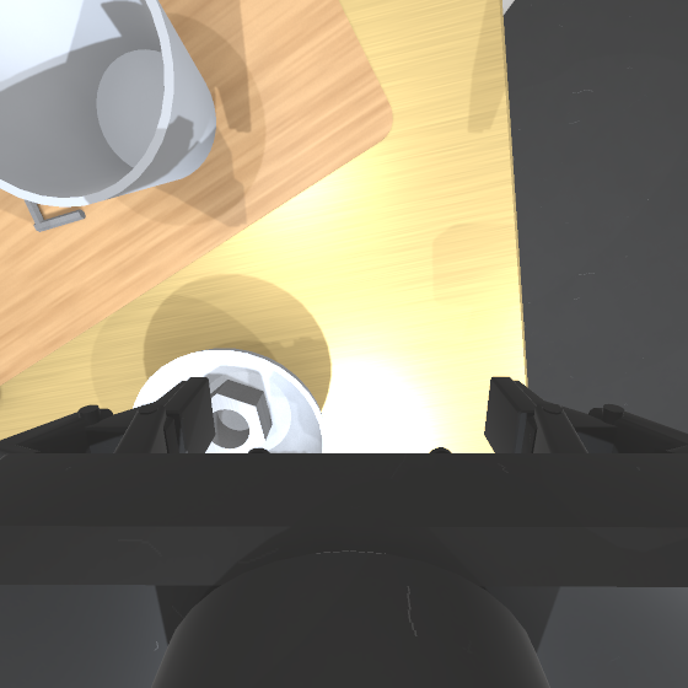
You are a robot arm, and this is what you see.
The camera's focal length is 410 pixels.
[INFO] the hex key near column 52, row 221/the spot at pixel column 608, row 370 closer to camera: The hex key near column 52, row 221
[INFO] larger camera distance the spot at pixel column 603, row 277 or the cup near column 97, row 101: The spot at pixel column 603, row 277
[INFO] the nut near column 250, row 408 z distance from camera: 9 inches
[INFO] line length the nut near column 250, row 408 to the hex key near column 52, row 221: 6 inches
